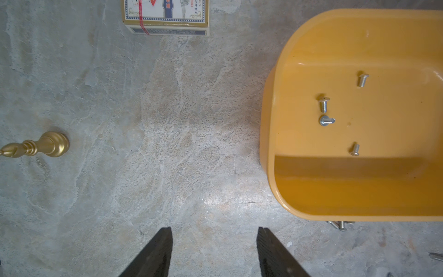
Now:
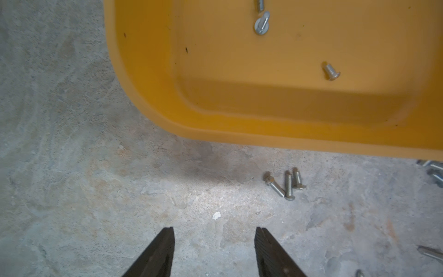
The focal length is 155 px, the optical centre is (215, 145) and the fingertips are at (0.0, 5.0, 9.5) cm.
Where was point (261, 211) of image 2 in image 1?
[320, 239]
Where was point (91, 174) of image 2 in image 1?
[200, 223]
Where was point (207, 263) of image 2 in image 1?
out of view
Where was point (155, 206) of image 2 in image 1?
[245, 241]
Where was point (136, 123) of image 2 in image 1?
[233, 186]
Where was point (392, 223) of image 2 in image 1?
[412, 239]
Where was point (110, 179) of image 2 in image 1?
[214, 225]
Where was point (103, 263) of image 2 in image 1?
out of view
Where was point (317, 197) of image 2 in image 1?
[359, 226]
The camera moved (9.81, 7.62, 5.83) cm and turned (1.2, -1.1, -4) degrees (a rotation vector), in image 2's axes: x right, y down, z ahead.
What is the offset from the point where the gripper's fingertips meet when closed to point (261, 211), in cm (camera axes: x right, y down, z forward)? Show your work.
Same point in image 1: (320, 239)
Lens distortion: small
With the camera's turn undone = (320, 239) rotated by (-1.2, 1.1, 4) degrees = (319, 252)
Shift in x = 319 - 261 = 58 px
Pixels from centre = 319 - 215 = 104 px
Depth = (focal length · move right - pixels from centre · move ahead) / shift = (155 · 9.81 - 104 · 5.83) / 58 = (1520.55 - 606.32) / 58 = 914.23 / 58 = 15.8 cm
Right of the camera ≈ 4.6 cm
Down from the camera ≈ 6.4 cm
Offset = (right, down, depth) - fingertips = (4.6, 6.4, 15.8) - (0.0, 5.0, 9.5) = (4.6, 1.4, 6.3) cm
Would closing now pinch that exact spot? no
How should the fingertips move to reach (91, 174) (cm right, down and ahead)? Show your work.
Same point in image 1: (200, 223)
Lens distortion: small
With the camera's turn undone = (200, 223) rotated by (-1.2, 1.1, 4) degrees = (197, 226)
Shift in x = 197 - 91 = 106 px
Pixels from centre = 197 - 215 = -18 px
Depth = (focal length · move right - pixels from centre · move ahead) / shift = (155 · 9.81 - (-18) · 5.83) / 106 = (1520.55 - (-104.94)) / 106 = 1625.49 / 106 = 15.3 cm
Right of the camera ≈ -12.3 cm
Down from the camera ≈ 2.7 cm
Offset = (right, down, depth) - fingertips = (-12.3, 2.7, 15.3) - (0.0, 5.0, 9.5) = (-12.3, -2.3, 5.8) cm
Would closing now pinch that exact spot? no
